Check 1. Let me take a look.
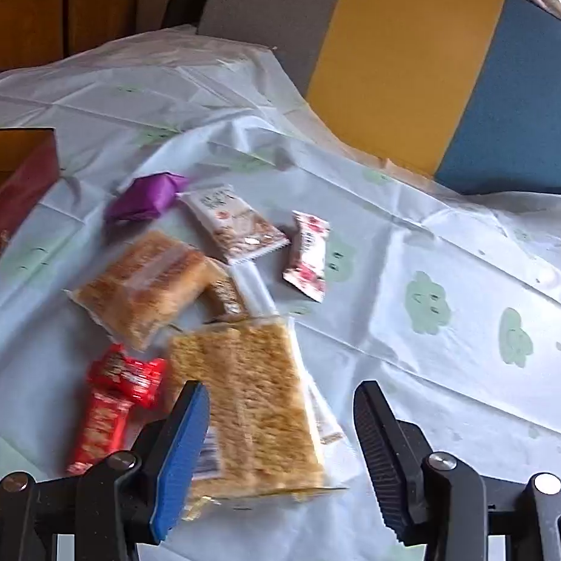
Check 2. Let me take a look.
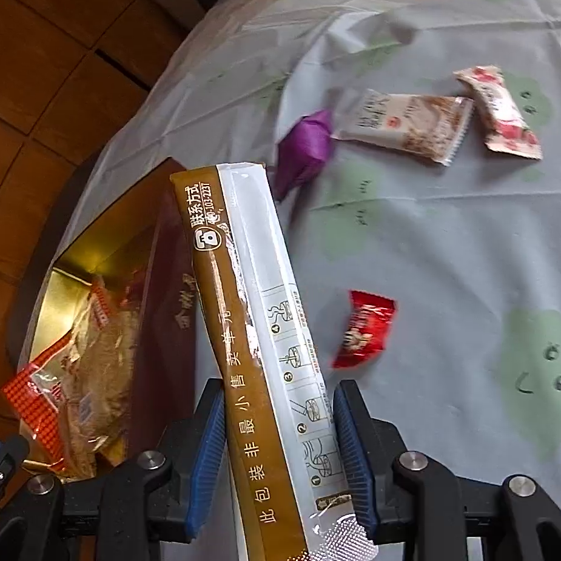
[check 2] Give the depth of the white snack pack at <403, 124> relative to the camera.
~208 mm
